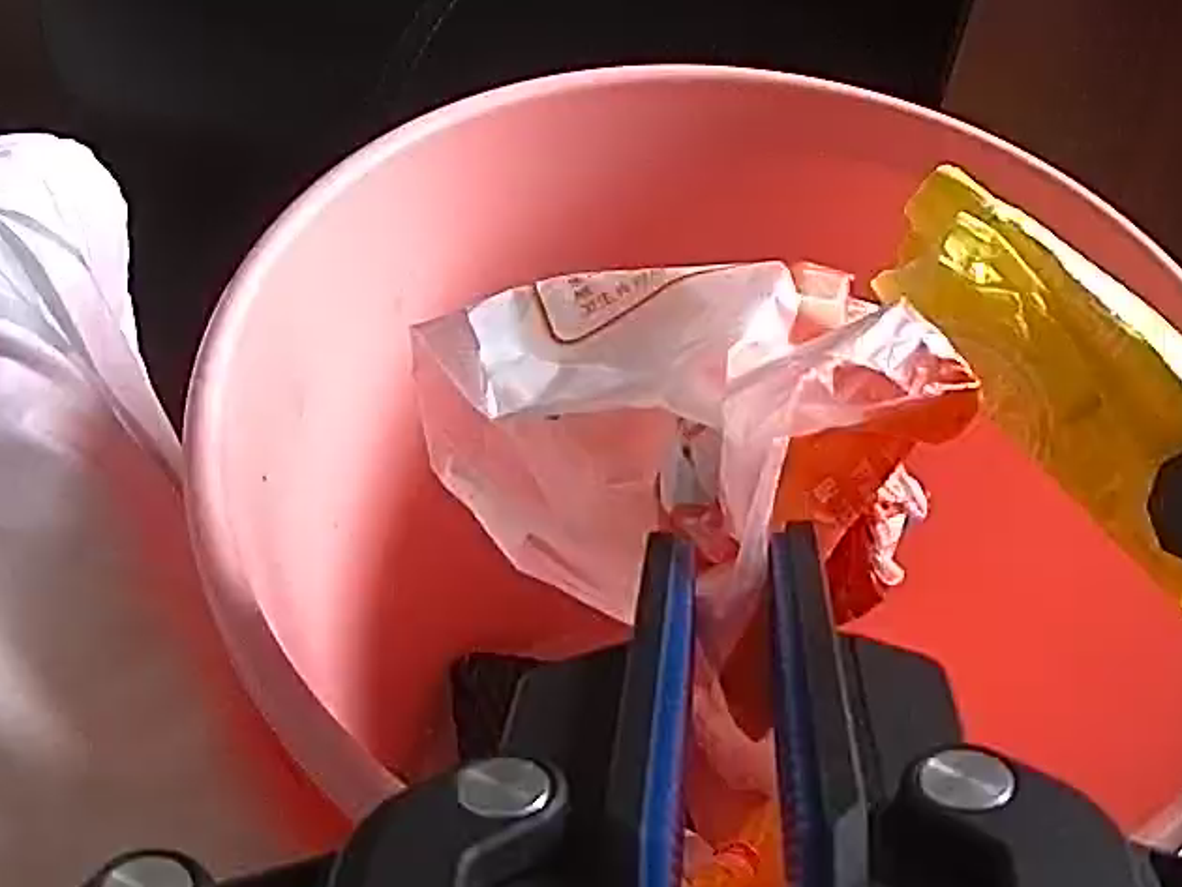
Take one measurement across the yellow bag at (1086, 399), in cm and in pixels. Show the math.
Physical size ≈ 3.3 cm
Endpoints: (1030, 455), (1166, 320)
Size in the image = sqrt((1166 - 1030)^2 + (455 - 320)^2) = 192 px
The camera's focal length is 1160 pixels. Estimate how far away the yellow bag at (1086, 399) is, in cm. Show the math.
Distance from the camera = focal length * physical size / size in the image = 1160 * 3.3 / 192 = 19.9 cm
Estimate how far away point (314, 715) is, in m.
0.152
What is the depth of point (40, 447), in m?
0.211
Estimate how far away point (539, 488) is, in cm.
13.5
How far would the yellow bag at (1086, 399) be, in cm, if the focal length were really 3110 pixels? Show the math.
Distance from the camera = focal length * physical size / size in the image = 3110 * 3.3 / 192 = 53.5 cm
